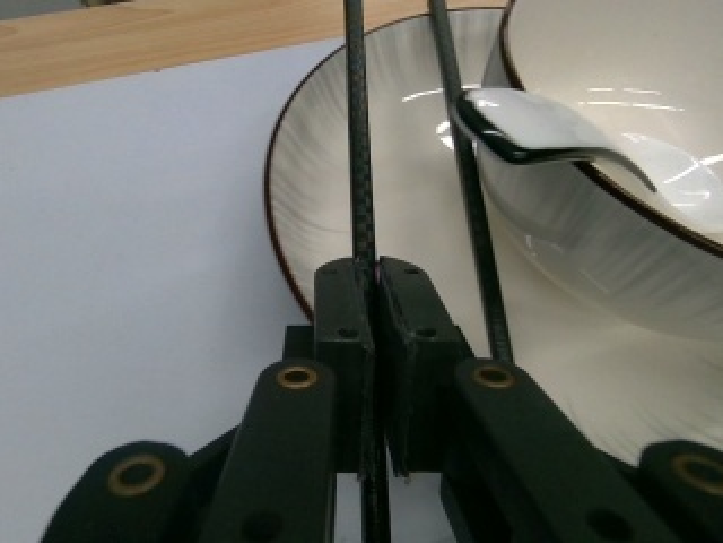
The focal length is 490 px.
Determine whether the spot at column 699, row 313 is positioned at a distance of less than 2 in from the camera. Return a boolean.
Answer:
False
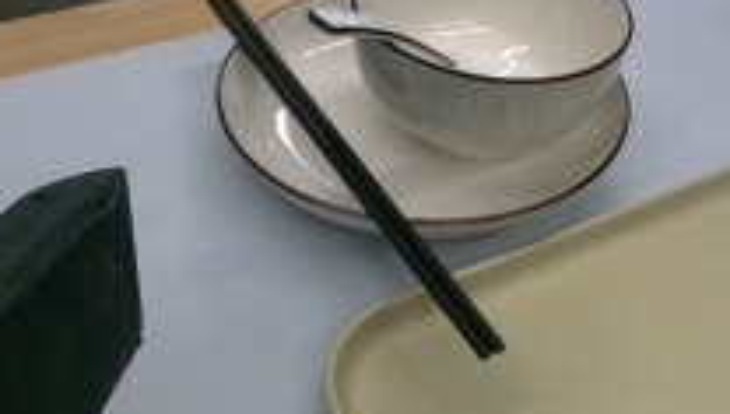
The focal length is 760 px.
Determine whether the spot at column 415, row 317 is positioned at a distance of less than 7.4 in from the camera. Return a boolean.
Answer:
False
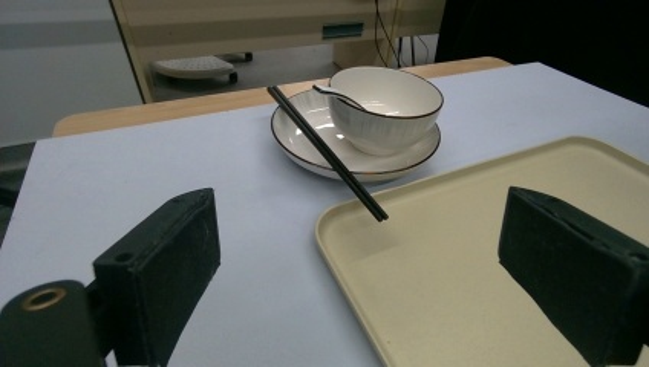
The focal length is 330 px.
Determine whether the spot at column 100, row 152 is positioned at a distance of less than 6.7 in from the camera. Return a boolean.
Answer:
False
